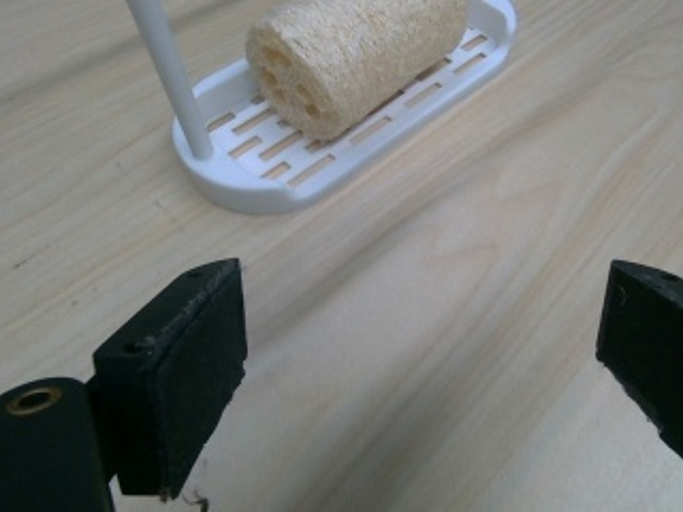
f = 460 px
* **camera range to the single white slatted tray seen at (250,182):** 6.4 inches
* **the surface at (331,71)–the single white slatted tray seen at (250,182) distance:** 1.9 inches
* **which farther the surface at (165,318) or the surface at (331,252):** the surface at (331,252)
